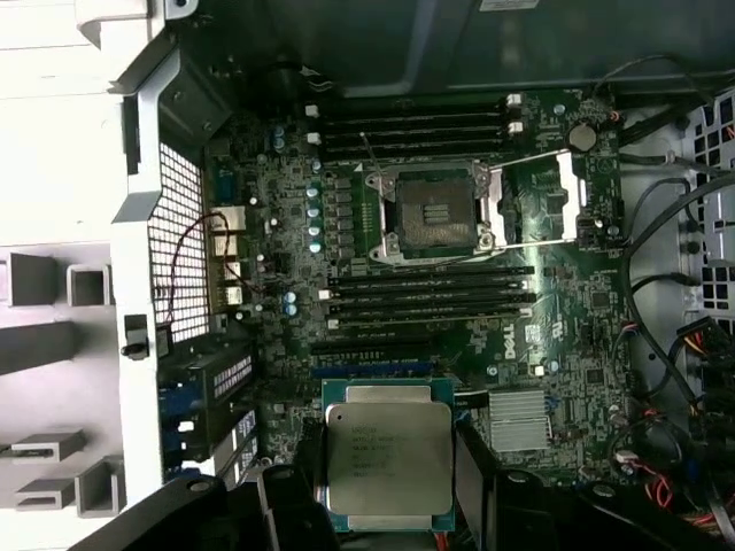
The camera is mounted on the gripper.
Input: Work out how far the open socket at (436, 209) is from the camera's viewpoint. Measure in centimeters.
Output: The open socket at (436, 209) sits about 34.4 cm away.
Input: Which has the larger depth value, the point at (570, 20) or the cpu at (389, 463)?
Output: The point at (570, 20), by depth.
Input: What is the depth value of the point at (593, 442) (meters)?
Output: Approximately 0.344 m.
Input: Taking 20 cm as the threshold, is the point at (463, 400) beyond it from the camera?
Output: yes
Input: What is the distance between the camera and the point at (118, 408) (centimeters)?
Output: Looks like 35.8 cm.
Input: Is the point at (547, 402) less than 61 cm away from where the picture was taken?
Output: yes
